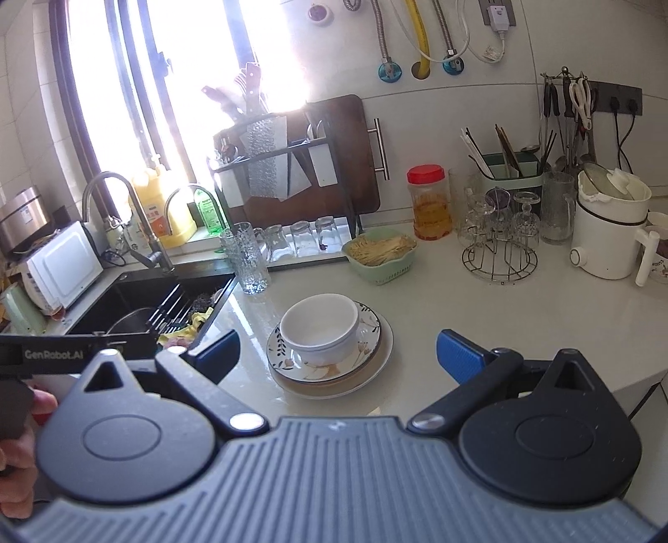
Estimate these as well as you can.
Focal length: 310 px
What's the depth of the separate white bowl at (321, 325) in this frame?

49 cm

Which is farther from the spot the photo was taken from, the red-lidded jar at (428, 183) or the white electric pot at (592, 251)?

the red-lidded jar

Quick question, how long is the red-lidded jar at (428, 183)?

18 cm

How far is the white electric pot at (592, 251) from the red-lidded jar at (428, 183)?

40 cm

